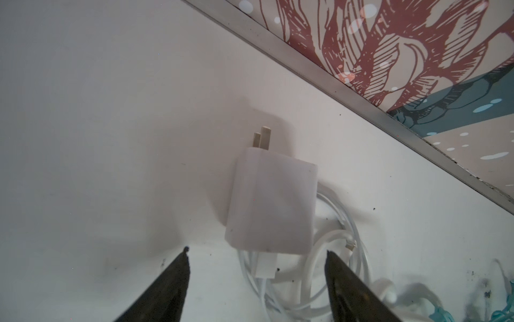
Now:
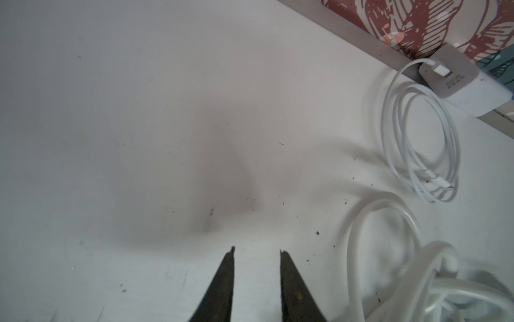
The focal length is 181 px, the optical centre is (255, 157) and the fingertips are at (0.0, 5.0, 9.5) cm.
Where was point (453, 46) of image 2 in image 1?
[392, 90]
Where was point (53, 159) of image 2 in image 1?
out of view
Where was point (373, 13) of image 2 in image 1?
[329, 54]
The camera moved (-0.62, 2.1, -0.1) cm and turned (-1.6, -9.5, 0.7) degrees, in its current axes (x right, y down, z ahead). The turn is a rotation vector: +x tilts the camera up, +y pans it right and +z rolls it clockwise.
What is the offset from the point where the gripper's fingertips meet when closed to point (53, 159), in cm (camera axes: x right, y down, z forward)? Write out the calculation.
In image 1: out of view, so can't triangulate
Estimated depth ≈ 9.2 cm
Right of the camera = (x - centre x) * depth / focal length = (53 - 255) * 9.2 / 181 = -10.3 cm
Down from the camera = (y - centre y) * depth / focal length = (159 - 157) * 9.2 / 181 = 0.1 cm
Offset = (right, down, depth) - fingertips = (-10.3, 0.1, 9.2) - (0.0, 5.0, 9.5) = (-10.3, -4.9, -0.3) cm
Would closing now pinch that exact spot? no
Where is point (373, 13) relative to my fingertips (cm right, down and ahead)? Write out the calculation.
In image 1: (329, 54)
Lens distortion: small
With the camera's turn undone = (329, 54) rotated by (1.6, 9.5, -0.7) degrees = (367, 36)
Parallax in y = 36 - 13 = 23 px
Pixels from centre = 36 - 157 = -121 px
Depth = (focal length * move down - pixels from centre * move ahead) / parallax = (181 * 2.1 - (-121) * (-0.1)) / 23 = (380.1 - 12.1) / 23 = 368 / 23 = 16.0 cm
Right of the camera ≈ 10.4 cm
Down from the camera ≈ -12.0 cm
Offset = (right, down, depth) - fingertips = (10.4, -12.0, 16.0) - (0.0, 5.0, 9.5) = (10.4, -17.0, 6.5) cm
Would closing now pinch that exact spot? no
